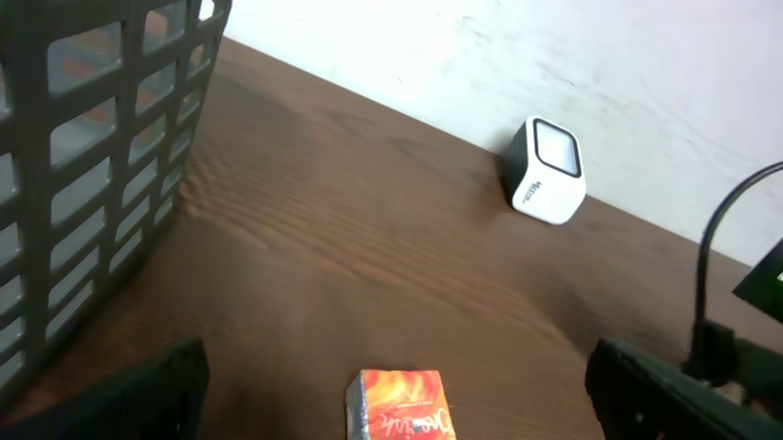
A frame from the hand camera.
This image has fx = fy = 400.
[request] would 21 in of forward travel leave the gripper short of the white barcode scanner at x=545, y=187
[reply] No.
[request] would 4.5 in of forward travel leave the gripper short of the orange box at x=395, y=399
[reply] No.
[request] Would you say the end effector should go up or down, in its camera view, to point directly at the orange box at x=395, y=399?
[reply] Down.
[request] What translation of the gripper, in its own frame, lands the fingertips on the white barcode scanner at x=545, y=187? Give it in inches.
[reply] Right: 7.2 in; down: 4.0 in; forward: 14.8 in.
